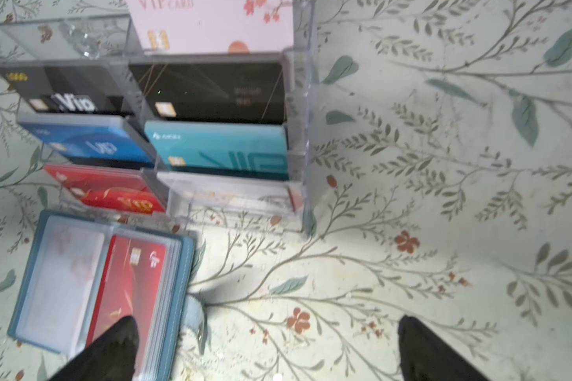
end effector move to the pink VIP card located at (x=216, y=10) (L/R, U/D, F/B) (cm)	2.4 to the left, then 9.9 up, then 9.0 forward
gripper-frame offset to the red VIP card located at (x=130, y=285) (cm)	10.5 to the left, then 7.1 down, then 8.7 forward
